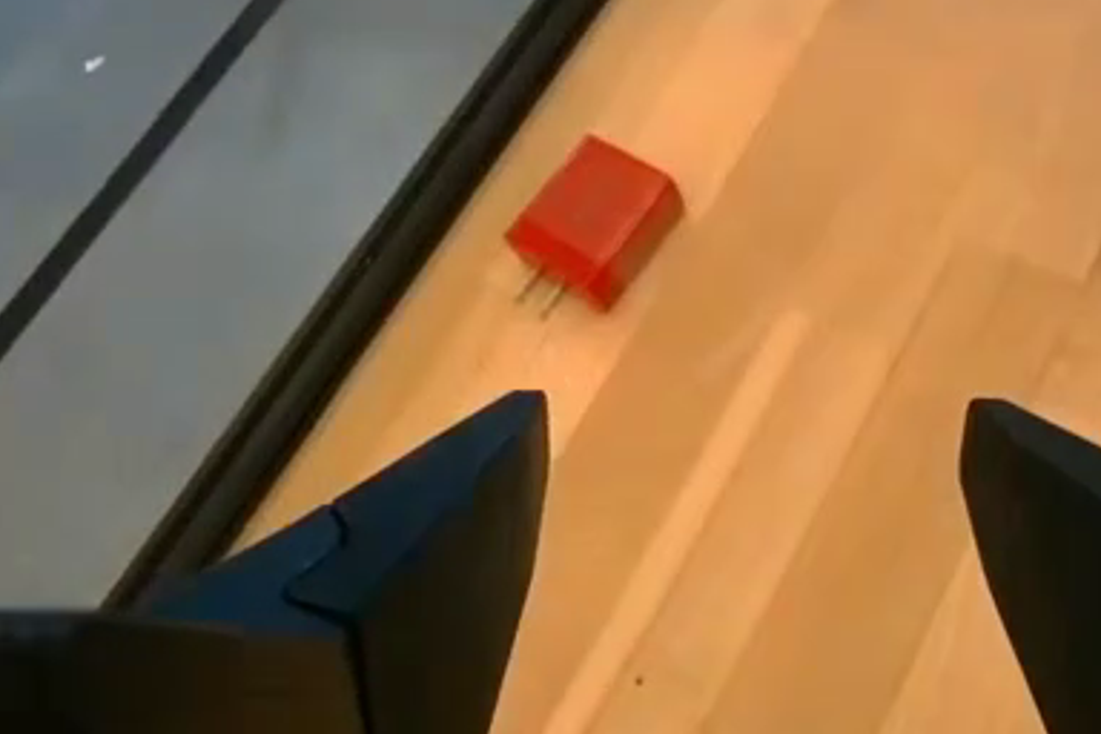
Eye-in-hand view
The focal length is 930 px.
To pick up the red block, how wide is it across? about 49 millimeters
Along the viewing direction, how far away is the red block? about 357 millimeters
